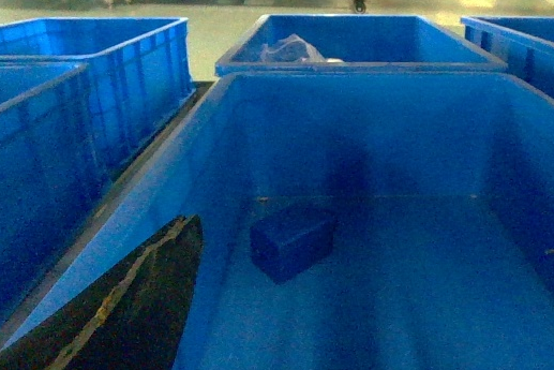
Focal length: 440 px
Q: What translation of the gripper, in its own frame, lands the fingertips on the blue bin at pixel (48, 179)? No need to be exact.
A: 12 in to the left; 7 in down; 11 in forward
